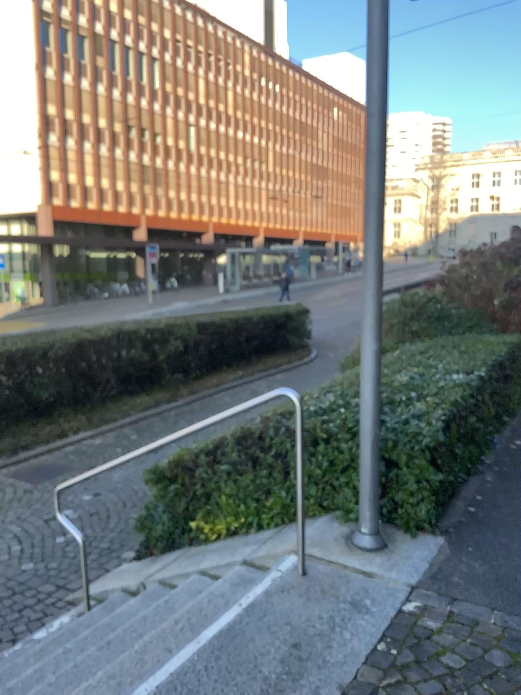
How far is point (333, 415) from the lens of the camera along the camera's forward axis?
3.96 meters

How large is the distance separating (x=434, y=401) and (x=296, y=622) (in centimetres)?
207

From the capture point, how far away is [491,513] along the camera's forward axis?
376cm

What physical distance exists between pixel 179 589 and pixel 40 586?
65.5 inches

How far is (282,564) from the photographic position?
3088 millimetres

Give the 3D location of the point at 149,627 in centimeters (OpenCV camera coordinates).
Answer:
(-56, 147, 299)

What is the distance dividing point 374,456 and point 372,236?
124 cm

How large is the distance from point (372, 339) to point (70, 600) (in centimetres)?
313

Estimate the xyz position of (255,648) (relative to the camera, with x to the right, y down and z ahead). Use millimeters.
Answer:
(-18, 1297, 2453)

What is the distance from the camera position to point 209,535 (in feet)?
14.2

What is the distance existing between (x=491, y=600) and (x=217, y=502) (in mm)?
2086

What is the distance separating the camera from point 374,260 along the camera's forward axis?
3.21m

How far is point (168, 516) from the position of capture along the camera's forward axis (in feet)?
15.3

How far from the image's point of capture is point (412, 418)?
157 inches

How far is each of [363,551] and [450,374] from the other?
2.03m

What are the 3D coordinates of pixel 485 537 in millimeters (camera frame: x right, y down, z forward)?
(1325, 1157, 3420)

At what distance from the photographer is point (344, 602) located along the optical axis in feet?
9.16

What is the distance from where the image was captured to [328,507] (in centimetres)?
379
